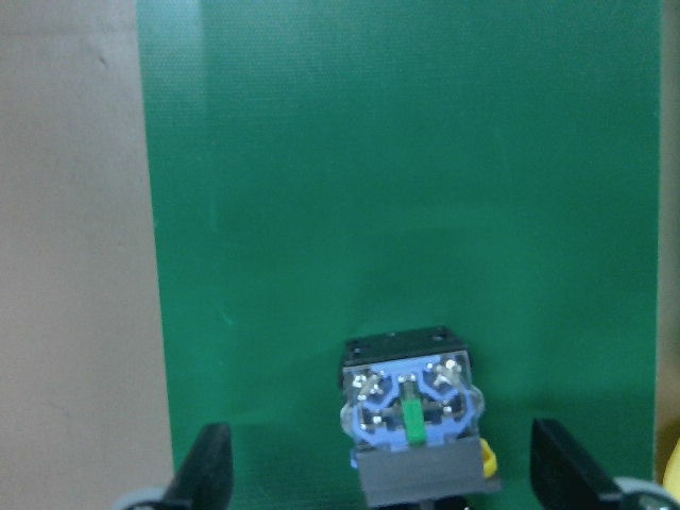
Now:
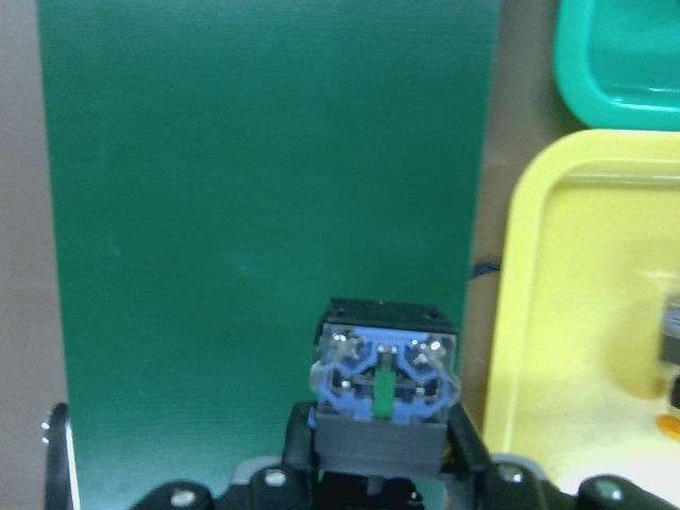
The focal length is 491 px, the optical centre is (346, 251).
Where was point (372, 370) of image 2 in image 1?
moved
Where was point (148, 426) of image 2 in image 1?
out of view
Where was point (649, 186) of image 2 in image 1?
out of view
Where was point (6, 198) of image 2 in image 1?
[115, 471]
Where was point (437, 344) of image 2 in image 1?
moved
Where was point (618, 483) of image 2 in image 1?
on the gripper
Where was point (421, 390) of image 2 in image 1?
moved
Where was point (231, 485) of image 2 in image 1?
on the gripper
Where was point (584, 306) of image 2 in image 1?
out of view
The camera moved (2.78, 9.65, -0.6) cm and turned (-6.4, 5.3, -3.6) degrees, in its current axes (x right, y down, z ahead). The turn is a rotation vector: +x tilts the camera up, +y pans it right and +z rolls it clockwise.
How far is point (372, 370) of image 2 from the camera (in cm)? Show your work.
Match in image 1: it moved, so can't triangulate
Depth by eye ≈ 13.8 cm
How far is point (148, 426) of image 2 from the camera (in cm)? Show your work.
Match in image 1: out of view, so can't triangulate
Depth by eye ≈ 18.8 cm
